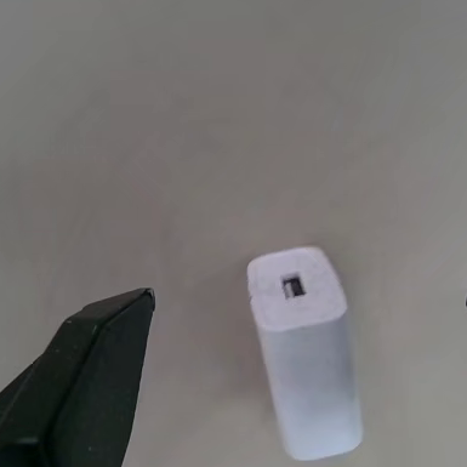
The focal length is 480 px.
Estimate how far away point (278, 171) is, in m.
0.117
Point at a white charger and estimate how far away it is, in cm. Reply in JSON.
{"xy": [303, 348], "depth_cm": 10.0}
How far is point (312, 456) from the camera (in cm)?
11.6
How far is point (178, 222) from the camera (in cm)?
11.8
